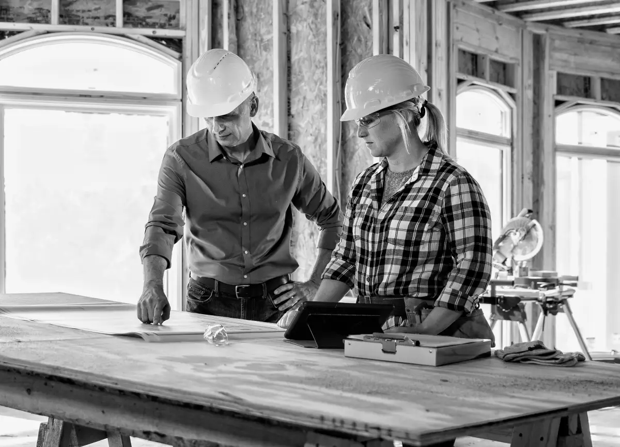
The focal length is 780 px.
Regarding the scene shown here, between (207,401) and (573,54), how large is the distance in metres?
7.86

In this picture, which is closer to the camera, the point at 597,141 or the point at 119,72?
the point at 119,72

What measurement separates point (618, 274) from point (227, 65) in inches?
268

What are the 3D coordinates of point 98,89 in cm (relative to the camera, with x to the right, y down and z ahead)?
(-164, -104, 603)

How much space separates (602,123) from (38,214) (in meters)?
6.03

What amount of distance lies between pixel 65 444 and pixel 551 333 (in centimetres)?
642

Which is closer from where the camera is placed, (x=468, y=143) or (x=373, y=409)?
(x=373, y=409)

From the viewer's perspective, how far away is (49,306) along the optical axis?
3.04 meters

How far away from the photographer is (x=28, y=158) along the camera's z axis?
6.00m

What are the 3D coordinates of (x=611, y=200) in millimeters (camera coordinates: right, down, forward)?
(3395, -262, 8727)

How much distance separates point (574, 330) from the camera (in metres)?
6.50

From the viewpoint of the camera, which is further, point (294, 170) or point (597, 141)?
point (597, 141)

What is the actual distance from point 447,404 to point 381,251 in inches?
44.4

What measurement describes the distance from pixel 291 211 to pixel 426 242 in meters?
1.23

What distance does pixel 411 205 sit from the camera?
7.72 feet

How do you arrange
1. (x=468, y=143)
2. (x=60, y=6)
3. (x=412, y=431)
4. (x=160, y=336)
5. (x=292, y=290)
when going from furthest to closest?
(x=468, y=143) → (x=60, y=6) → (x=292, y=290) → (x=160, y=336) → (x=412, y=431)

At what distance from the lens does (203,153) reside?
3.27 meters

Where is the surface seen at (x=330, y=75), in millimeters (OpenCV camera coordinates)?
(156, -1131, 5910)

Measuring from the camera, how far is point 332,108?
5.89 m

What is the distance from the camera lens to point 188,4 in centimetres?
607

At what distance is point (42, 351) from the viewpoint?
1887 mm

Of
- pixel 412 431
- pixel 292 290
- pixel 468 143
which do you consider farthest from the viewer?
pixel 468 143

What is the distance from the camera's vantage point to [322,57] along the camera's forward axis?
6020 mm
